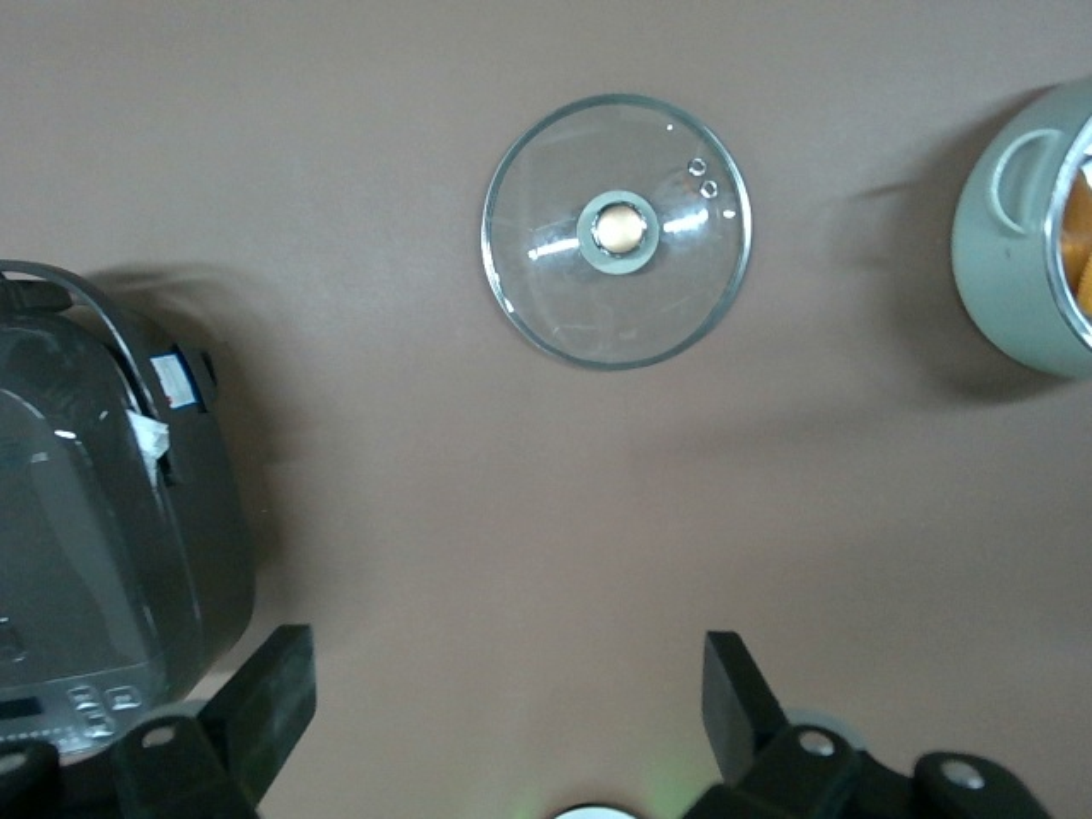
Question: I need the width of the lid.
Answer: 9.5 inches

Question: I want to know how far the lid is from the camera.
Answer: 21.6 inches

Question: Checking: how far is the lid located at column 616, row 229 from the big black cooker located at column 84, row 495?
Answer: 17.6 inches

